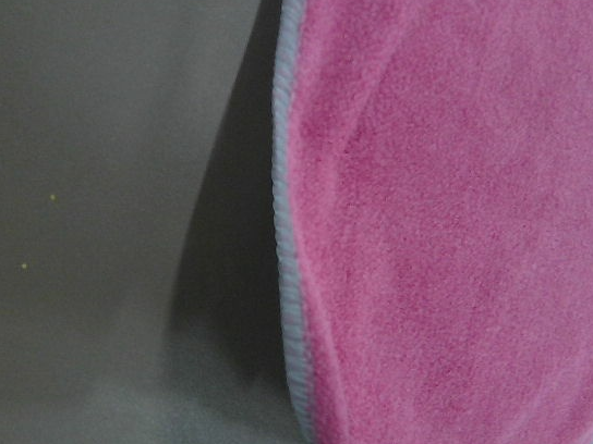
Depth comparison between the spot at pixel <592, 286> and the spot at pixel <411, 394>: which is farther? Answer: The spot at pixel <592, 286>
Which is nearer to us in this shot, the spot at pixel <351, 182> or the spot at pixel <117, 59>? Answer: The spot at pixel <117, 59>
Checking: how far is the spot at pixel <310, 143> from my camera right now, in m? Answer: 0.169 m
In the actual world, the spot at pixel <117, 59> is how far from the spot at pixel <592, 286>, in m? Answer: 0.236 m
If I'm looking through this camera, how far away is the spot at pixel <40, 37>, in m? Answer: 0.131 m
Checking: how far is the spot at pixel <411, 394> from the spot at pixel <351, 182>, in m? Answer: 0.089 m
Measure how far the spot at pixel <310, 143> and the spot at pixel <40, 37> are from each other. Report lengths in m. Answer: 0.084 m
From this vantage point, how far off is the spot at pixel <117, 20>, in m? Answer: 0.138 m
